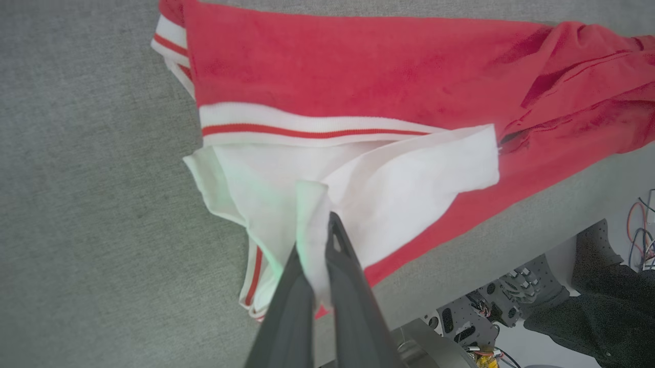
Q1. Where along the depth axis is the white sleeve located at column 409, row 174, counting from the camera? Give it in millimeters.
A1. It's about 156 millimeters away.

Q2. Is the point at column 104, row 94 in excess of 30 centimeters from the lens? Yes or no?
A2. no

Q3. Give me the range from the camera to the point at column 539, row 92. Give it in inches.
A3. About 7.6 inches.

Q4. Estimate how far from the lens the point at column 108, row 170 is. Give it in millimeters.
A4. Around 140 millimeters.

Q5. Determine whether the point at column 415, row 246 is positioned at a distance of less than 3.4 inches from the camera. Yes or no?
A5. no

